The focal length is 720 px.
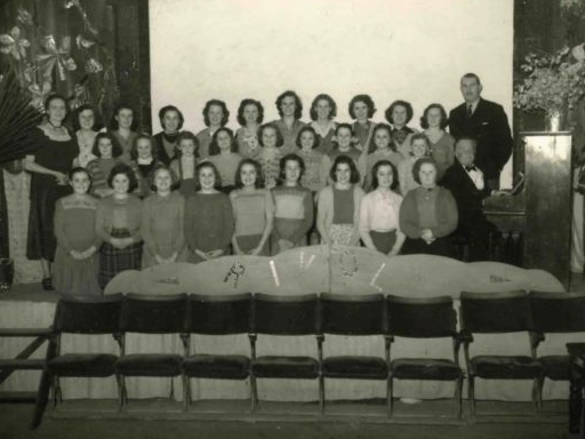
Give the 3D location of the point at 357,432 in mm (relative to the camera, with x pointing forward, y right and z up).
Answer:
(4280, 383, -1262)

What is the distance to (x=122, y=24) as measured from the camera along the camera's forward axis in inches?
272

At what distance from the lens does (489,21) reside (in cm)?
658

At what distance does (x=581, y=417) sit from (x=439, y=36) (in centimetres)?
382

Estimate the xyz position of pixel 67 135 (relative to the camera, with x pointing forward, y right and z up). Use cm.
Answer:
(586, -181, 68)

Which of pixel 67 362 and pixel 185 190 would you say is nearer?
pixel 67 362

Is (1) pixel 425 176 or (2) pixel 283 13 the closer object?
(1) pixel 425 176

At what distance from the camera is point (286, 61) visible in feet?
22.7

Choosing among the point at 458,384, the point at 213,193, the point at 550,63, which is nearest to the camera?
the point at 458,384

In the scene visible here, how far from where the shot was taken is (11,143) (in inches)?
222

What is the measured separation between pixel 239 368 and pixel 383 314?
3.13ft

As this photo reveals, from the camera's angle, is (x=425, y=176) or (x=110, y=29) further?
(x=110, y=29)

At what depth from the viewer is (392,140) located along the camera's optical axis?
19.3 feet

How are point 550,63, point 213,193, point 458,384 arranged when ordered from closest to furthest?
point 458,384 < point 213,193 < point 550,63

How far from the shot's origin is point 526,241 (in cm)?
477

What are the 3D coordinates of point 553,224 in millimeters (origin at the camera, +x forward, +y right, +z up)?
(4707, 1706, -34)

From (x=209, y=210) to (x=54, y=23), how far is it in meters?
3.03

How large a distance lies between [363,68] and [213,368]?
141 inches

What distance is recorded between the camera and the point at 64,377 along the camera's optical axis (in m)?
4.96

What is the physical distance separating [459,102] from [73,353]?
410 centimetres

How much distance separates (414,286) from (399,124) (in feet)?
5.79

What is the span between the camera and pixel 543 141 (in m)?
4.67

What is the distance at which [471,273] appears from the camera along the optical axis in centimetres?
471
